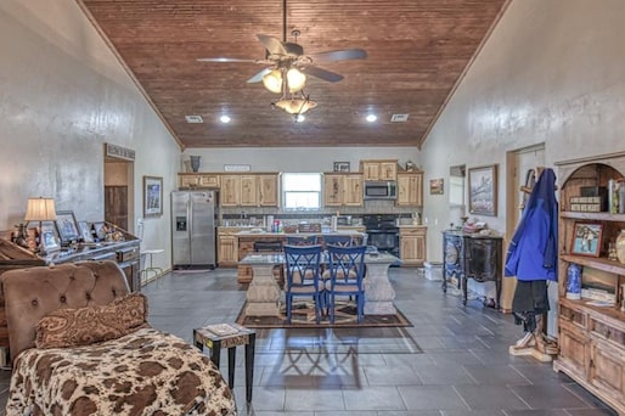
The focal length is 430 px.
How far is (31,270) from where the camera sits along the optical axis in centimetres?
321

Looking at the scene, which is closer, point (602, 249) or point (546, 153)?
point (602, 249)

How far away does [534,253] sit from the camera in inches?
160

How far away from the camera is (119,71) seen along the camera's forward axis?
679cm

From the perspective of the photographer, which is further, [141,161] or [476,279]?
[141,161]

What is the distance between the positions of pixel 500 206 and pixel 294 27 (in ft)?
12.5

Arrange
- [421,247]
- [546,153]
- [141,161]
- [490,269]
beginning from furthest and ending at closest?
[421,247] → [141,161] → [490,269] → [546,153]

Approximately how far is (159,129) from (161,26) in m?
2.90

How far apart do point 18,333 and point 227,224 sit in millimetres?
7139

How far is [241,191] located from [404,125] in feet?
12.8

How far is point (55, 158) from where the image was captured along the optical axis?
512 centimetres

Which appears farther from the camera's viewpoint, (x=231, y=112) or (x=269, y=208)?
(x=269, y=208)

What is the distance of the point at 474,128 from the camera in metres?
6.83

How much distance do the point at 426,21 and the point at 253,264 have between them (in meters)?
4.15

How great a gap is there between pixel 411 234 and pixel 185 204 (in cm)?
495

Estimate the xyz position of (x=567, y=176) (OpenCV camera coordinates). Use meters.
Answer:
(2.20, -0.27, 3.81)

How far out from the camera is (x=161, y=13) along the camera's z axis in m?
5.89

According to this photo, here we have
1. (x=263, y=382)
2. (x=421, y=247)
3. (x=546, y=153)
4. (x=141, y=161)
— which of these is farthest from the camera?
(x=421, y=247)

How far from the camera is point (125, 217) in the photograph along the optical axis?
7.50 metres

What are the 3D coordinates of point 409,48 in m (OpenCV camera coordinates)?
(1.49, -2.47, 6.66)

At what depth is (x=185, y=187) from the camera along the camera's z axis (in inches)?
391

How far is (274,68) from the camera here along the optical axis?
408 cm

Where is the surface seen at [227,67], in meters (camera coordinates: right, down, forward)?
(-1.39, -2.30, 7.01)
